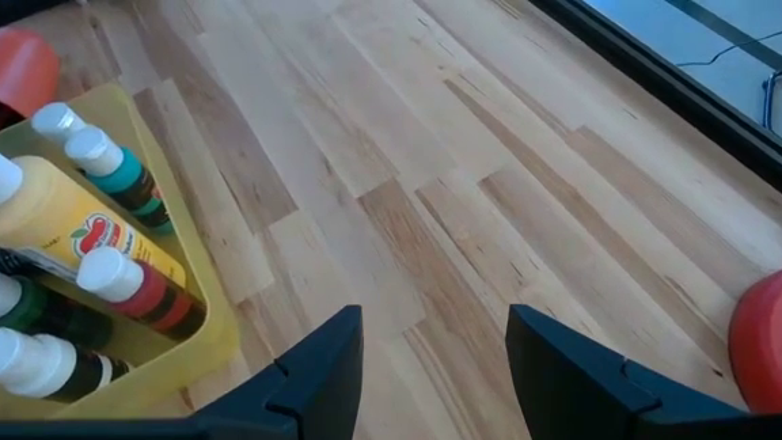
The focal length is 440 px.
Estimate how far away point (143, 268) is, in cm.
26.5
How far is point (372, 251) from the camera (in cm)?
34.4
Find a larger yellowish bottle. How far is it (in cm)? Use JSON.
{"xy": [30, 209], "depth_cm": 22.0}
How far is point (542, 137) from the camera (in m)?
0.379
